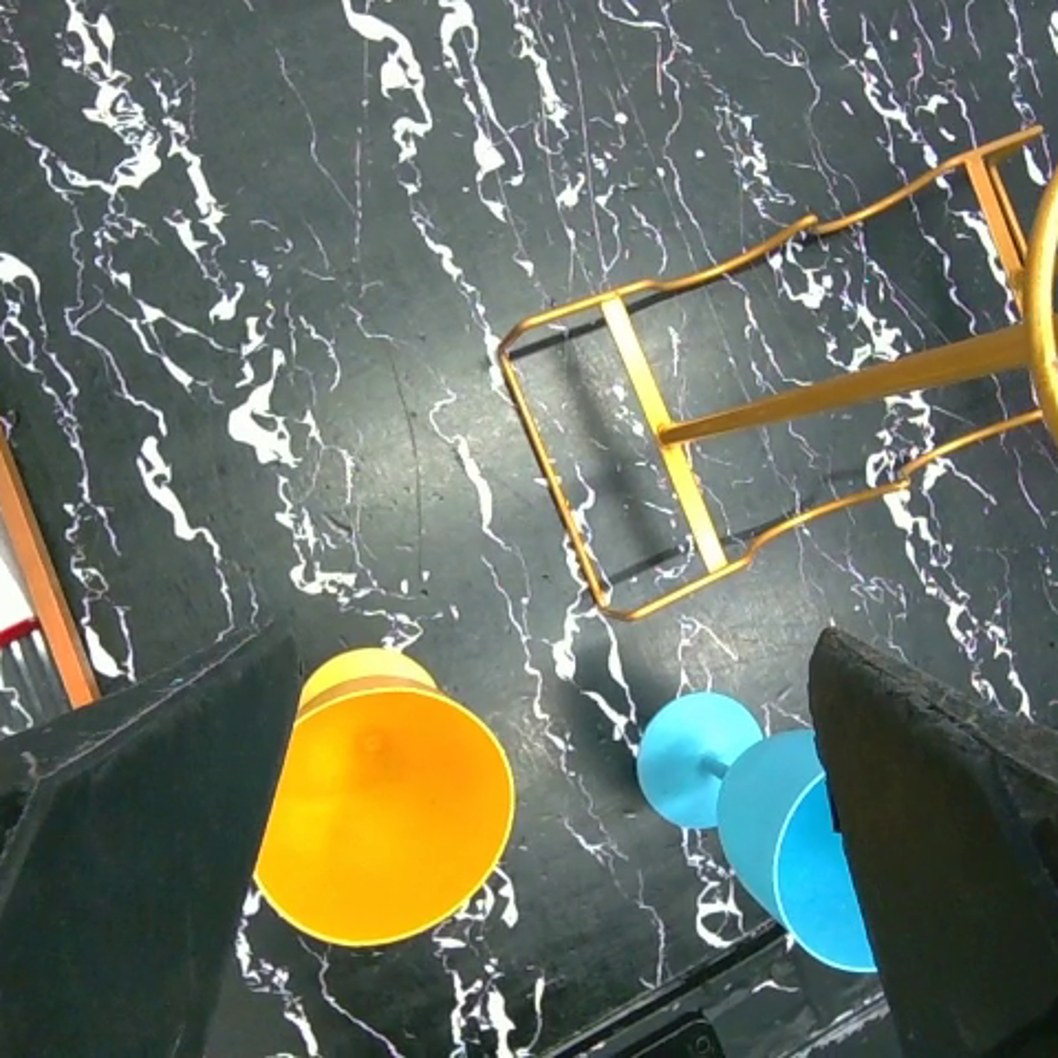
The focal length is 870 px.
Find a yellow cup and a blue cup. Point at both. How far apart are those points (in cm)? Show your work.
Yellow cup: pixel (395, 792), depth ~ 35.9 cm
Blue cup: pixel (763, 805), depth ~ 32.0 cm
Offset across the image ~ 14.4 cm
Depth offset = 35.9 - 32.0 = 3.9 cm
Straight-line distance = sqrt(offset across the image**2 + depth offset**2) = sqrt(14.4**2 + 3.9**2) = 14.9 cm
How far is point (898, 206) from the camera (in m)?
0.514
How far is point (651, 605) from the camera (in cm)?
41.8
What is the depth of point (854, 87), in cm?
51.0
